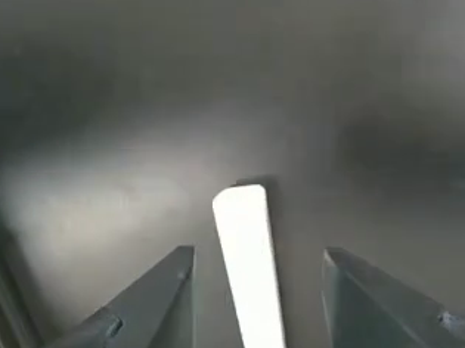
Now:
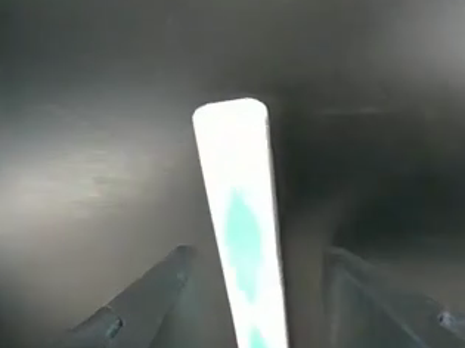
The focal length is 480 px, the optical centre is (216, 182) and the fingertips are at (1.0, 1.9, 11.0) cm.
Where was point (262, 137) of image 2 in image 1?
[262, 210]
